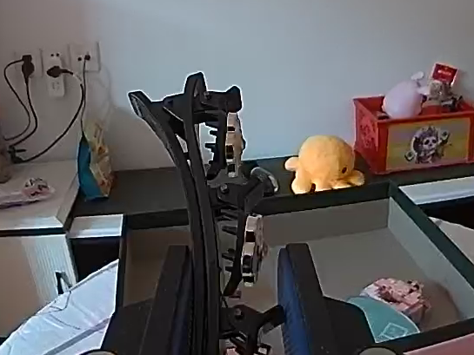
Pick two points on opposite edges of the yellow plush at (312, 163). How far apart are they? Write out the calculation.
True span ≈ 18.7 cm
Edges: (285, 168), (354, 158)
Apparent span = √((354 − 285)² + (168 − 158)²) = 70 px
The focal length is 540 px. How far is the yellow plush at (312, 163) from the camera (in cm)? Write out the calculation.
Distance from the camera = focal length × true span ÷ apparent span = 540 × 18.7 ÷ 70 = 144.3 cm
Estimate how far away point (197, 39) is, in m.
1.495
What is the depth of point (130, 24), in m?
1.464
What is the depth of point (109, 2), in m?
1.442
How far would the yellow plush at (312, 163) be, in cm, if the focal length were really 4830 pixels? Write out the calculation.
Distance from the camera = focal length × true span ÷ apparent span = 4830 × 18.7 ÷ 70 = 1290.3 cm
